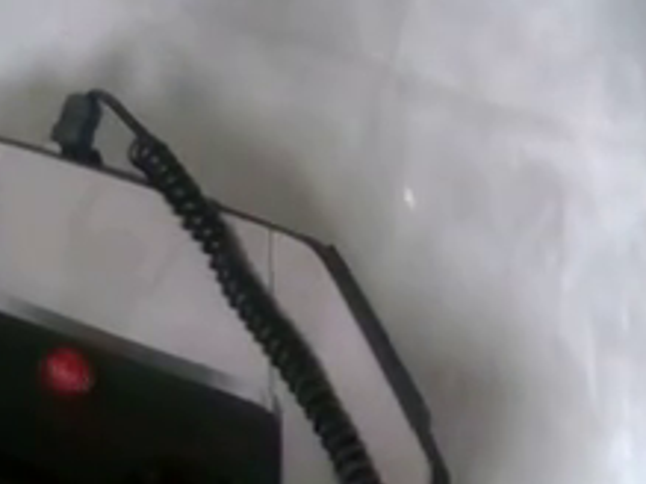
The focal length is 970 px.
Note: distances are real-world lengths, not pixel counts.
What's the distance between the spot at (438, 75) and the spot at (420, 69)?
1.6 centimeters

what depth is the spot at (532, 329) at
77.7 centimeters

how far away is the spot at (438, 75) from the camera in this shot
80.7 centimeters

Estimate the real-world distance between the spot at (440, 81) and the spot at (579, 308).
21.7 centimeters

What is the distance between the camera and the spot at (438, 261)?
79.5 centimeters

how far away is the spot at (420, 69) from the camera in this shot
80.9 centimeters

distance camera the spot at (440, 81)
80.6 centimeters

